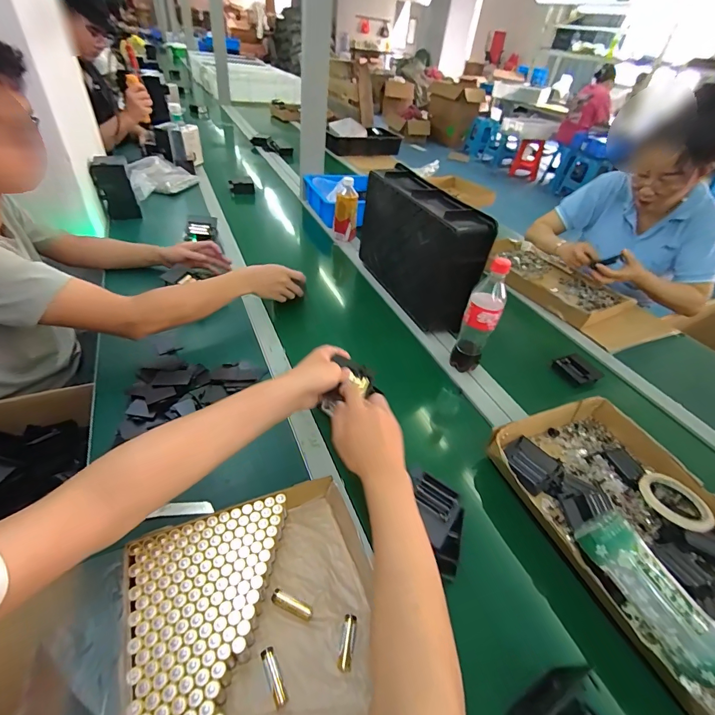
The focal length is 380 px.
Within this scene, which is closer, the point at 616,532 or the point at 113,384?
the point at 616,532

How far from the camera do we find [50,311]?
61.2 cm

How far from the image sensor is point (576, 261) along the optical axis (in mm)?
1124

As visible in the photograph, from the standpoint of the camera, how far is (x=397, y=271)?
917 mm

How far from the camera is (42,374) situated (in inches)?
30.62

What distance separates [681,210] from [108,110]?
2.312m

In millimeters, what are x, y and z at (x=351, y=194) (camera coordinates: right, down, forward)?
(-18, -499, 1159)

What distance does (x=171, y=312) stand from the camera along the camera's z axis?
0.698 metres

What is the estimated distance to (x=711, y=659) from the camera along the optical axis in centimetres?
39.7

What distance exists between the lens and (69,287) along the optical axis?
611mm

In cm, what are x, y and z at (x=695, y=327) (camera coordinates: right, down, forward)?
(131.3, -11.7, 146.7)

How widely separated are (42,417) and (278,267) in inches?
21.54

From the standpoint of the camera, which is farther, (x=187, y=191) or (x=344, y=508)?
(x=187, y=191)

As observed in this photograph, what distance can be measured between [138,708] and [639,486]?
2.311ft

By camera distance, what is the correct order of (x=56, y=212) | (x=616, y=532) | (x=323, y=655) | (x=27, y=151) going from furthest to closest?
(x=56, y=212)
(x=27, y=151)
(x=616, y=532)
(x=323, y=655)

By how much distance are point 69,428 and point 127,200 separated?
0.771 meters

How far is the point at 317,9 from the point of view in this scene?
3.843 ft

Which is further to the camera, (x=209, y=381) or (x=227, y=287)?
(x=227, y=287)

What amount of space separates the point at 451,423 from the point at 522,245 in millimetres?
765

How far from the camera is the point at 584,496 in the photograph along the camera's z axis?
558 mm

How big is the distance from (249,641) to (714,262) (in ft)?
4.736

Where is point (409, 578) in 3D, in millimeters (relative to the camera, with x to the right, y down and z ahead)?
(50, 210, 359)

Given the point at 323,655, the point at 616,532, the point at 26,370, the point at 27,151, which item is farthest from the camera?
the point at 26,370
